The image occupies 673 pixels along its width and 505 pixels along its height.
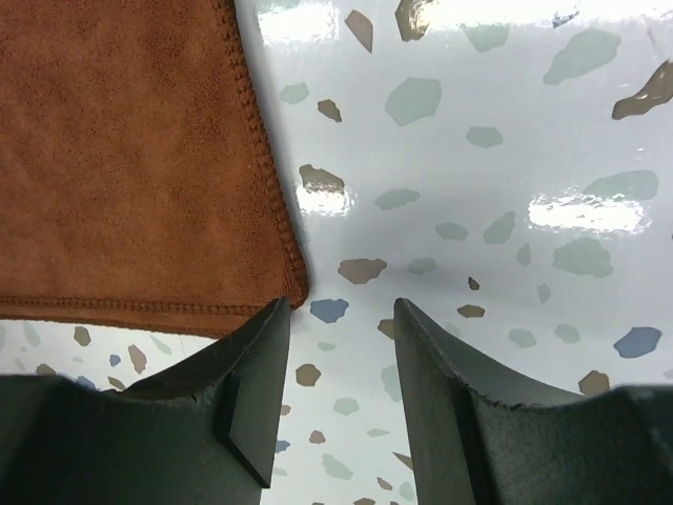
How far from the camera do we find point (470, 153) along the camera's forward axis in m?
0.143

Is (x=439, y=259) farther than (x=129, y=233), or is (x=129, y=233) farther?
(x=129, y=233)

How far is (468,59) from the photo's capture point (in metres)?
0.131

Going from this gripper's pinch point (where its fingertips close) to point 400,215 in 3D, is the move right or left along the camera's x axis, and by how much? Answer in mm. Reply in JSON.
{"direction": "right", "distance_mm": 23}

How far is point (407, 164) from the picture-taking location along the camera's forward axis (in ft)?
0.494

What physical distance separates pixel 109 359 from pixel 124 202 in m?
0.115

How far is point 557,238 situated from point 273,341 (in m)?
0.104

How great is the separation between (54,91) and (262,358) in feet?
0.518

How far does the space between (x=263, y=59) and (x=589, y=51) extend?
107mm

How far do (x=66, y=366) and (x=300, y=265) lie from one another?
0.195 m

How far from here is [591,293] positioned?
0.150m

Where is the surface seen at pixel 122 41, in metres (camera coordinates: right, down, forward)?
(-0.084, -0.082, 0.154)

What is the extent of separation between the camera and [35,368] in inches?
10.89

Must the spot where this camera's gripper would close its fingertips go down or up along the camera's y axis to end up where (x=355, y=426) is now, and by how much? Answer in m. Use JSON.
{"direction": "down", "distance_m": 0.068}

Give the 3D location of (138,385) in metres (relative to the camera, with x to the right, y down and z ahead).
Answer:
(-0.037, 0.023, 0.073)

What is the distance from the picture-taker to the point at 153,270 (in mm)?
199

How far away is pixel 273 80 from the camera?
5.98 inches

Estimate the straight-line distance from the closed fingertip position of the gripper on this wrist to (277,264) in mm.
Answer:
42

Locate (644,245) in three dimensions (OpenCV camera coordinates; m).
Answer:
(0.101, -0.004, 0.138)

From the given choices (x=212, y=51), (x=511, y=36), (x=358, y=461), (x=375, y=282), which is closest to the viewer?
(x=511, y=36)

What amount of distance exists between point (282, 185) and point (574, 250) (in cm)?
11.3

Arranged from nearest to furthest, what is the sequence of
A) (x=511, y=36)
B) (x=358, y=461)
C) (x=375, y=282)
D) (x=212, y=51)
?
(x=511, y=36) → (x=212, y=51) → (x=375, y=282) → (x=358, y=461)

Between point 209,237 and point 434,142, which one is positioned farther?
point 209,237

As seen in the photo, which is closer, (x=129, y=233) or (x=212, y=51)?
(x=212, y=51)

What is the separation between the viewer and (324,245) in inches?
6.85

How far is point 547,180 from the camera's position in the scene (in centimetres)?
13.9

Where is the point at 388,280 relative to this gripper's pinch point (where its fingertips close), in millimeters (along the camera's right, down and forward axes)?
(19, -9, 23)
